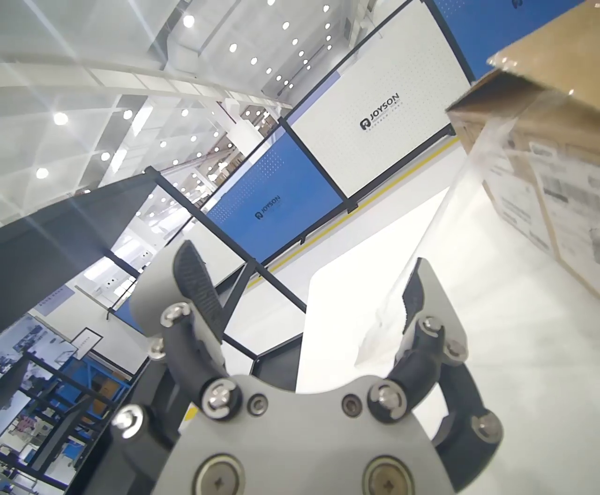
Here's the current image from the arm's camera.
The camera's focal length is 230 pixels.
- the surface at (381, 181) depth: 2.3m
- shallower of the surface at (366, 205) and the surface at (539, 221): the surface at (539, 221)
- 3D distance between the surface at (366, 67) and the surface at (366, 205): 1.2m
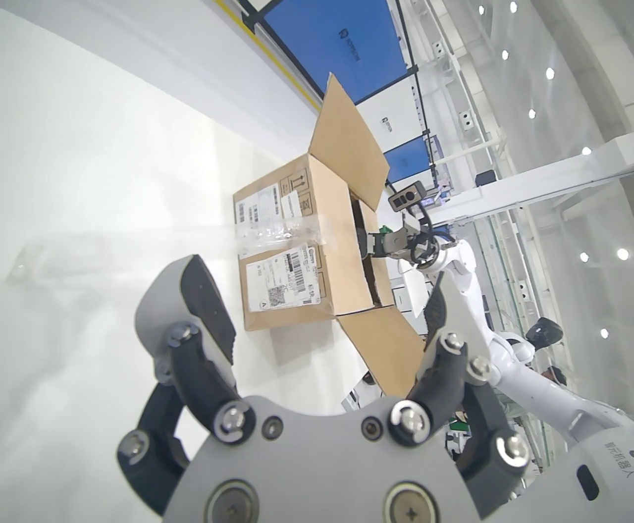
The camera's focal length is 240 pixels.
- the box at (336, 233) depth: 0.3m
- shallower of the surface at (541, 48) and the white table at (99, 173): the white table at (99, 173)
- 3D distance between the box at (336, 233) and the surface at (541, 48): 6.3m
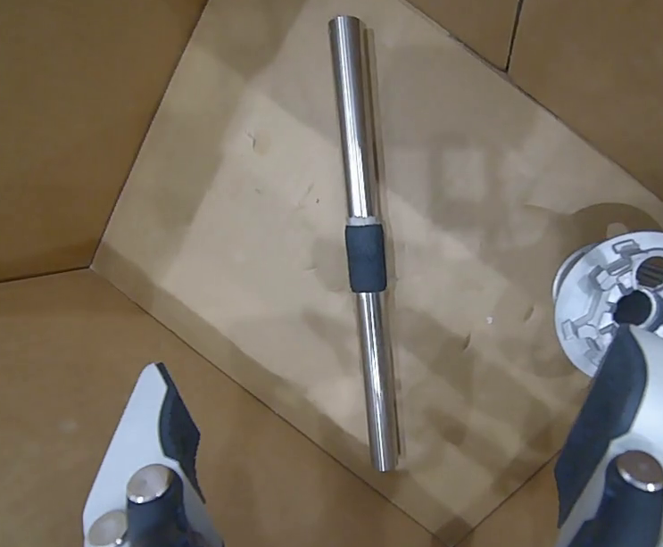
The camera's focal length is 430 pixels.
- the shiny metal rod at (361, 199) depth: 0.2m
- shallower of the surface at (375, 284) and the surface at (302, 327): the surface at (375, 284)
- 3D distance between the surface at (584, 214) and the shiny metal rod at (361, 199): 0.1m
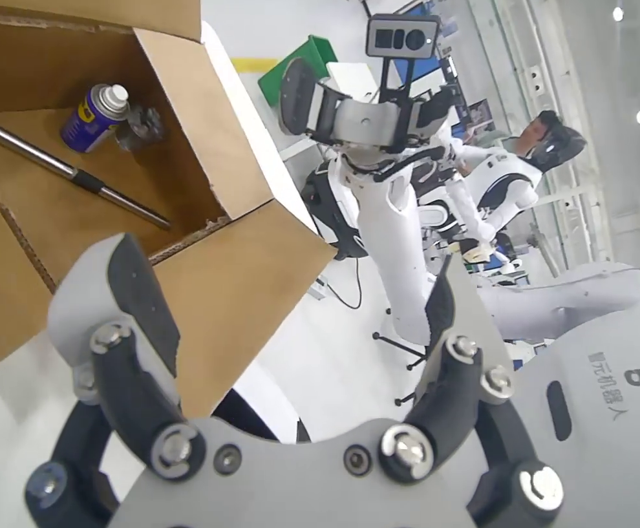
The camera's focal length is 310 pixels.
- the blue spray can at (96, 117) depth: 0.3m
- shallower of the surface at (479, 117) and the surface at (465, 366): the surface at (465, 366)
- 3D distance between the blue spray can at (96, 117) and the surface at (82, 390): 0.4m
